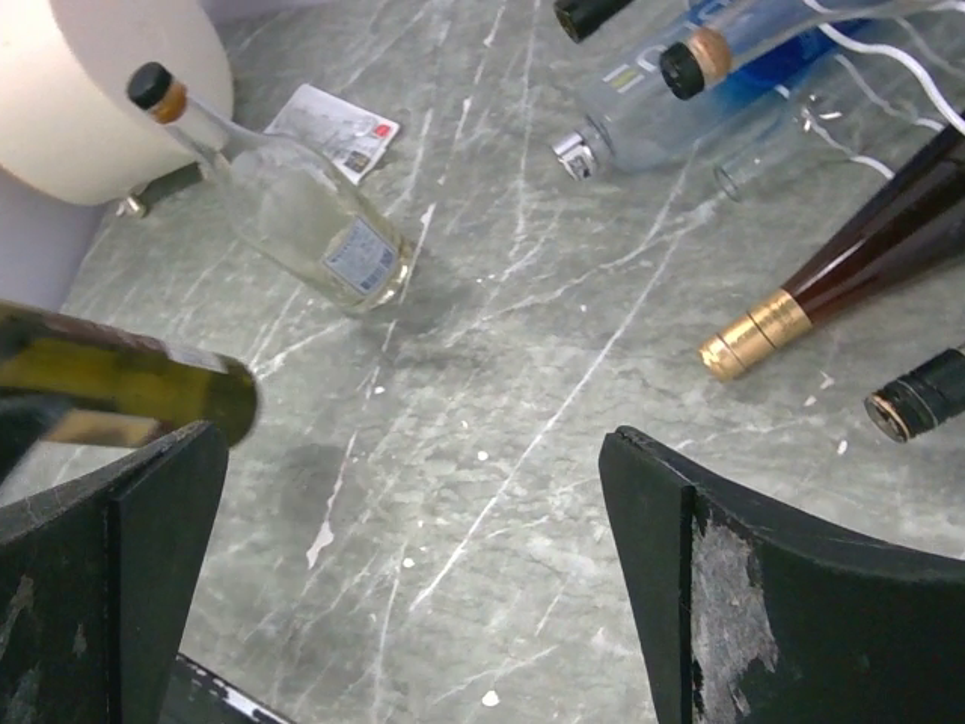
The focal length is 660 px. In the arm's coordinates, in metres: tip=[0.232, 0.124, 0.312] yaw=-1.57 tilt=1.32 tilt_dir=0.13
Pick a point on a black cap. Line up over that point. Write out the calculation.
Black cap: pixel (680, 68)
Spot straight below the gripper: (651, 574)
Error right in the picture ≈ 0.071 m
Error up in the picture ≈ 0.222 m
Picture right, in the arm's axes = (cos(yaw), sin(yaw)) = (cos(-1.57), sin(-1.57)) = (0.001, -1.000)
Picture up, in the arm's axes = (-sin(yaw), cos(yaw)) = (1.000, 0.001)
Move = error right * picture right + error up * picture up = 0.071 * (0.001, -1.000) + 0.222 * (1.000, 0.001) = (0.222, -0.071) m
Target = tip + move = (0.232, 0.124) + (0.222, -0.071) = (0.454, 0.053) m
Distance to move = sqrt(0.222^2 + (-0.071)^2) = 0.233 m
Lined up before the move (within 0.02 m)? 0.233 >= 0.02, so no
